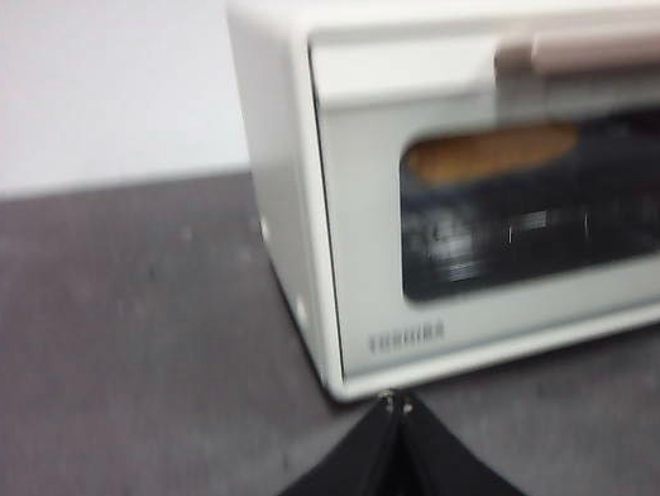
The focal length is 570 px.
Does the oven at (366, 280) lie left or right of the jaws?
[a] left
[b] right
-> a
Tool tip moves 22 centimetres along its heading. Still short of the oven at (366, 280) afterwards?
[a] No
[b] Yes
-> a
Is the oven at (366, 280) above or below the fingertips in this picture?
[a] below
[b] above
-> b
